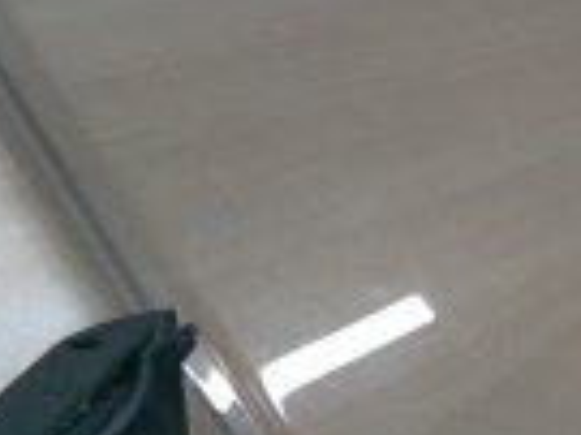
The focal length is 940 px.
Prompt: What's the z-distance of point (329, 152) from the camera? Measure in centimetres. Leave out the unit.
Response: 17.8

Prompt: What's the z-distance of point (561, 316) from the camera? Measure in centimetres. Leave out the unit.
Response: 17.1

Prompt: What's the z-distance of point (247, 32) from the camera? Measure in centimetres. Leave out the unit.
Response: 19.0

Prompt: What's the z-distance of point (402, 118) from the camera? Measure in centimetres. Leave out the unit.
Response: 18.9

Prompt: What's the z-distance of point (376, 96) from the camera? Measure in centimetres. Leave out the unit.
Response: 19.0

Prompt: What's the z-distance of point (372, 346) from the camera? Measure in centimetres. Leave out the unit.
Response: 15.7

